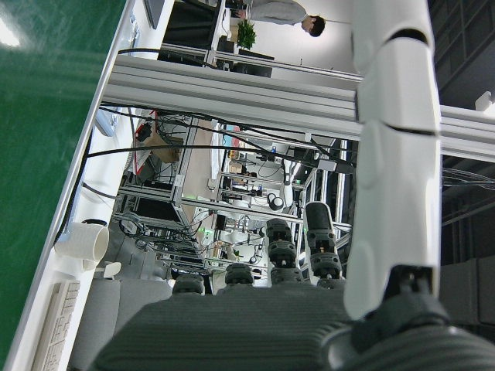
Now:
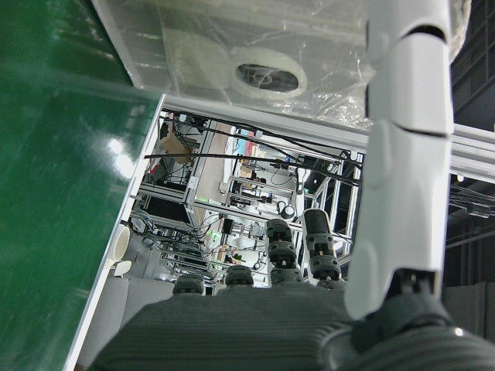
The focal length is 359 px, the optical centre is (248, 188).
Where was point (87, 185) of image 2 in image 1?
[13, 175]
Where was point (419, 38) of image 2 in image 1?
moved
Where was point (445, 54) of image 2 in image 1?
moved
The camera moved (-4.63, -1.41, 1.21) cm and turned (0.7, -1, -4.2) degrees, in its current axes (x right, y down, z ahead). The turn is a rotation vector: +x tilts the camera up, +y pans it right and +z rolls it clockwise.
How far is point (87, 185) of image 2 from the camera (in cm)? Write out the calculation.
In image 1: (13, 175)
Lens distortion: small
Corrected for the turn = (13, 175) rotated by (-0.7, 1, 4.2) degrees = (23, 163)
Parallax in x = 23 − 87 = -64 px
Pixels from centre = 23 − 248 = -225 px
Depth = (focal length × move right − pixels from centre × move ahead) / parallax = (359 × (-4.63) − (-225) × 1.21) / (-64) = (-1662.17 − (-272.25)) / (-64) = -1389.92 / (-64) = 21.7 cm
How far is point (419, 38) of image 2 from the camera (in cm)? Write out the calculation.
In image 1: it moved, so can't triangulate
Estimated depth ≈ 7.3 cm
